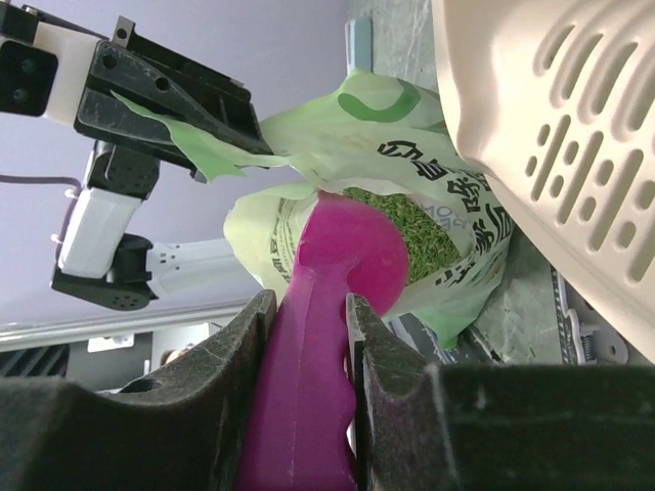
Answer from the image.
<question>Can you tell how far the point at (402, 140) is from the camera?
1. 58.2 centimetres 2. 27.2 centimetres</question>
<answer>2</answer>
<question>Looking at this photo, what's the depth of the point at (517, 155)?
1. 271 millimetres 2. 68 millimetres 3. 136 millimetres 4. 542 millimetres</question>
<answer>3</answer>
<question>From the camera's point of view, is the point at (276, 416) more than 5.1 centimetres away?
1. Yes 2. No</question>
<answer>1</answer>
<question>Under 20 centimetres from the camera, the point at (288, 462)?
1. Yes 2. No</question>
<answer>1</answer>
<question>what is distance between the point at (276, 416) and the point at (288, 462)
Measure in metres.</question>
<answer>0.011 metres</answer>
